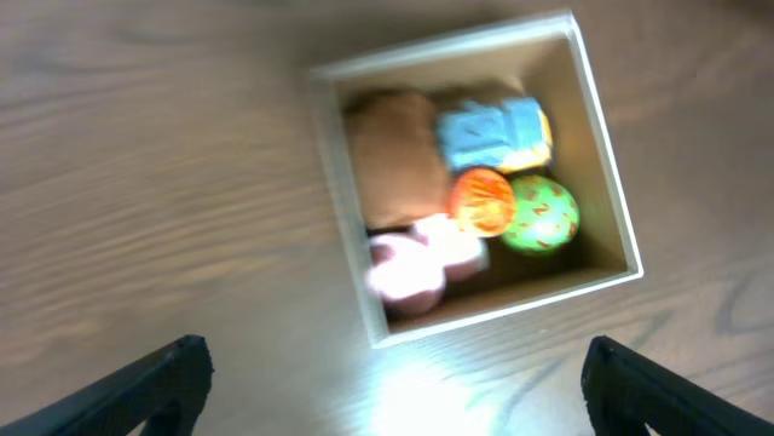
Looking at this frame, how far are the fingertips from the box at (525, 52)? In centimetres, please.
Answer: Approx. 29 cm
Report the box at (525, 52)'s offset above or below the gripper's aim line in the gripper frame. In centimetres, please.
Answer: 5 cm up
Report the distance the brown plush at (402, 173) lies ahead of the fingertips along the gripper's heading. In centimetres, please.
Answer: Approx. 20 cm
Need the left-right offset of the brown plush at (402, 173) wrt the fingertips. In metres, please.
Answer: 0.01 m to the right
